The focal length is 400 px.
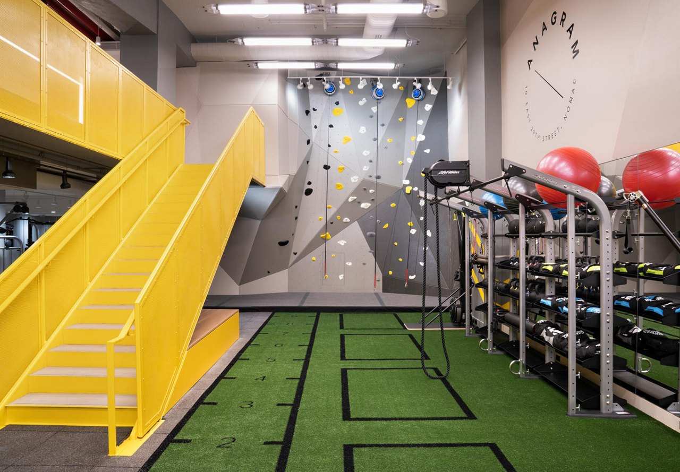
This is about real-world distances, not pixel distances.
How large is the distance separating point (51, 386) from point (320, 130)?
7518 millimetres

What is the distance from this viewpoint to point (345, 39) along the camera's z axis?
7109 millimetres

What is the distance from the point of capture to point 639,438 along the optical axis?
2.79 m

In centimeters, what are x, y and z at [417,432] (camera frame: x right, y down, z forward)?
(57, 144, 292)

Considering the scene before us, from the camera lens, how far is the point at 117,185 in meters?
4.66

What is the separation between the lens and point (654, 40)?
3.73 m

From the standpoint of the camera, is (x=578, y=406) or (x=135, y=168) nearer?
(x=578, y=406)

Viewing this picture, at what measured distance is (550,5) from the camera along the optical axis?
17.9 ft

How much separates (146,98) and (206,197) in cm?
269

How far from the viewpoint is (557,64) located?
532cm

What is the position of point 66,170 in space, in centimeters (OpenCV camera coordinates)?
(-443, -107, 647)

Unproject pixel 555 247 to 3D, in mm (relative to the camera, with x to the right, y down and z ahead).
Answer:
(2882, 156, 5336)

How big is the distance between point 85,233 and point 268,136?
17.2 feet

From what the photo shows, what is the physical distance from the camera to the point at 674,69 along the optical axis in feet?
11.4

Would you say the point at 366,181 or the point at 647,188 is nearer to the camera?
the point at 647,188

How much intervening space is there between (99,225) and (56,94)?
142 centimetres

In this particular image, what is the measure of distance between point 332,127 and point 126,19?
15.0 ft

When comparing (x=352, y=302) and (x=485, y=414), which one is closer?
(x=485, y=414)

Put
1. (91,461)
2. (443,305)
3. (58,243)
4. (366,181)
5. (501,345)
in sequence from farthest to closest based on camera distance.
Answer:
1. (366,181)
2. (443,305)
3. (501,345)
4. (58,243)
5. (91,461)

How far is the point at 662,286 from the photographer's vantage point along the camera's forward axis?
3.08m

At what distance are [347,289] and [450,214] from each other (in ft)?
10.3

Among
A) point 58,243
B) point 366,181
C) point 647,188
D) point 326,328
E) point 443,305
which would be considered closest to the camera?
point 647,188

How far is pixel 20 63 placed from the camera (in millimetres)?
3707
